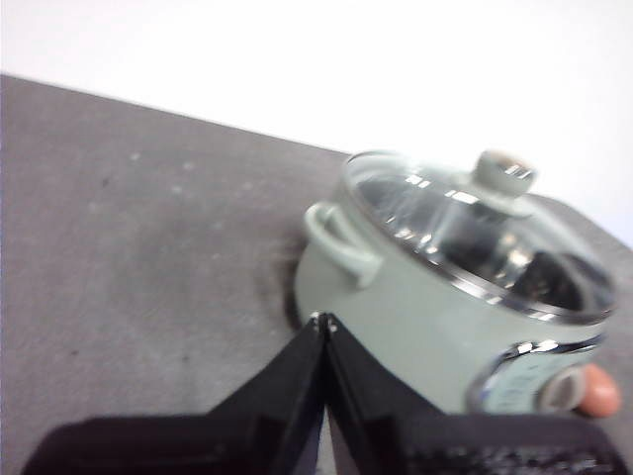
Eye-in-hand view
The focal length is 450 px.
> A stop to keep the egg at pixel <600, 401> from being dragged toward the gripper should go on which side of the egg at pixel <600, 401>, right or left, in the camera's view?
Left
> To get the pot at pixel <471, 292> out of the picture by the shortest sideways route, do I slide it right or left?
Right
